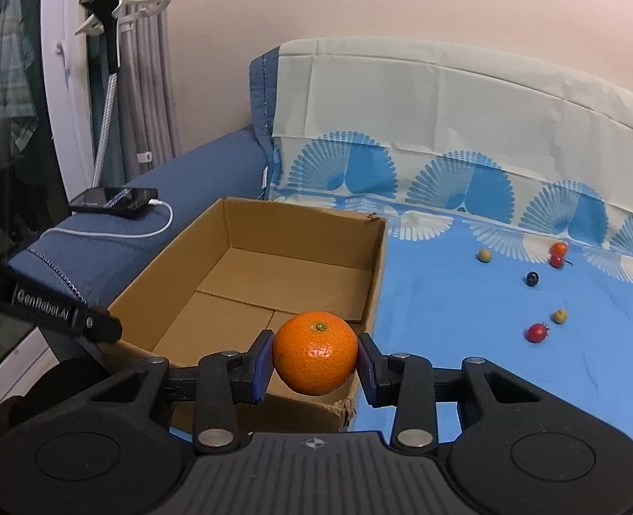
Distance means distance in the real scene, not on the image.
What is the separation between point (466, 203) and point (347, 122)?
0.350m

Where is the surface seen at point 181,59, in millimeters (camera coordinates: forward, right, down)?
(986, -480, -704)

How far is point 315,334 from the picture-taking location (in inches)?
4.96

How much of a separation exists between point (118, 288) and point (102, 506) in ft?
1.438

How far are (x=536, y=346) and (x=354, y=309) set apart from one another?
1.001 ft

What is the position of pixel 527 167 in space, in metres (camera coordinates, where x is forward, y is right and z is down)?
(0.686, 0.512, -0.219)

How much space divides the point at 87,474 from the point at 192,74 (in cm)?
124.7

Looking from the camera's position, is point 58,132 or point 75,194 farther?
point 75,194

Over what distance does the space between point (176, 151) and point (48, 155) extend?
1.917 ft

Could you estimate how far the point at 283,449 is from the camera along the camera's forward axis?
0.055 metres

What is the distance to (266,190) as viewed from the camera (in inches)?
33.49

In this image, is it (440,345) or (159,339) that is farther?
(440,345)

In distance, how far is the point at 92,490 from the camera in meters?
0.036

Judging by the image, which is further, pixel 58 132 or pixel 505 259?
pixel 58 132

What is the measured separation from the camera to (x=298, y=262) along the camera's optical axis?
0.593 meters

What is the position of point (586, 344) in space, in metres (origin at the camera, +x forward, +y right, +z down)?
(0.427, 0.462, 0.146)

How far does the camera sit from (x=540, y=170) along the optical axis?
2.219ft

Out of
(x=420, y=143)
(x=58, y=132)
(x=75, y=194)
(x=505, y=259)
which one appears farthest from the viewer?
(x=75, y=194)

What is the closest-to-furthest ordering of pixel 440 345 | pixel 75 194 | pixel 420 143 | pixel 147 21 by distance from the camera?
pixel 440 345, pixel 420 143, pixel 147 21, pixel 75 194

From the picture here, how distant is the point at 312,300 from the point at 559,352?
414 millimetres

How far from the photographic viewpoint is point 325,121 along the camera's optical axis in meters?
0.786

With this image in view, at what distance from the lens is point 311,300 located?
20.15 inches

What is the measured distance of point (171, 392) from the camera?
0.279ft
